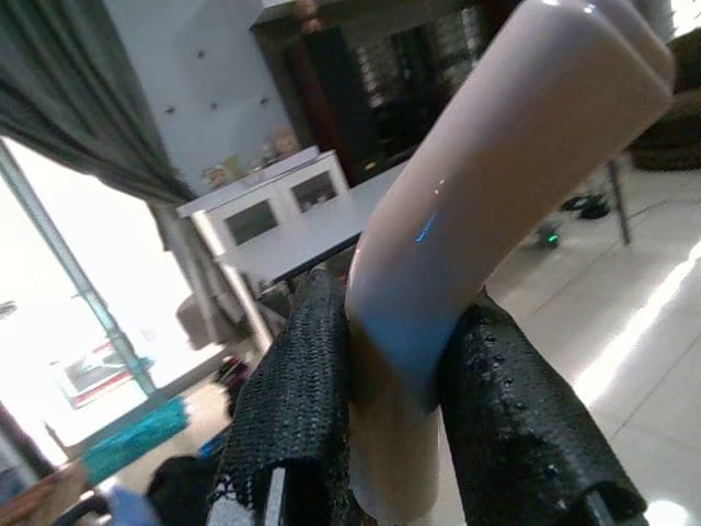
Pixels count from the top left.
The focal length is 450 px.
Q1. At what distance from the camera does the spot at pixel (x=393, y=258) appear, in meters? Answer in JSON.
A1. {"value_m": 0.071}

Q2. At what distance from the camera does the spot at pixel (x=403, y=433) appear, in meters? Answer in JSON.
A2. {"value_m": 0.086}

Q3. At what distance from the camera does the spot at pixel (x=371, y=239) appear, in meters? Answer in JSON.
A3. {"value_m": 0.075}

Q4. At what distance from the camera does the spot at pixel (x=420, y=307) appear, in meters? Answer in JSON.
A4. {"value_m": 0.072}

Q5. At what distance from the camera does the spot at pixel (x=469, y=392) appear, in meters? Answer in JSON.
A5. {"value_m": 0.066}

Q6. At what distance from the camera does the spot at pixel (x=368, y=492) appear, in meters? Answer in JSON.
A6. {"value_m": 0.099}

